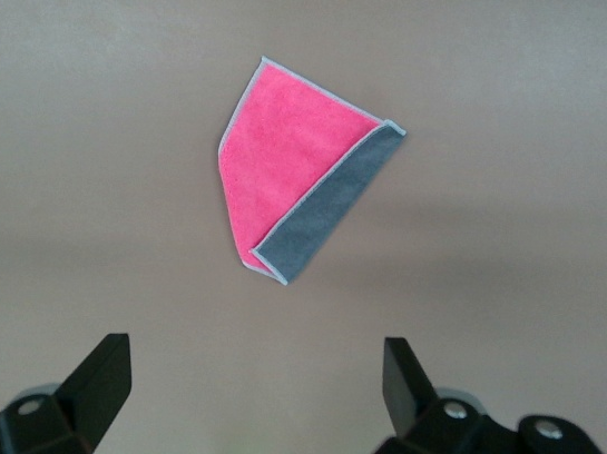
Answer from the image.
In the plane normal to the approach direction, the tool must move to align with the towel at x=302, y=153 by 0.031 m right and 0.060 m up.
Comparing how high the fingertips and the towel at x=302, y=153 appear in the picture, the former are lower.
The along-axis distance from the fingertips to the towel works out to 0.382 m.
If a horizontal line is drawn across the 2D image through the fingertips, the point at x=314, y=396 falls below it.
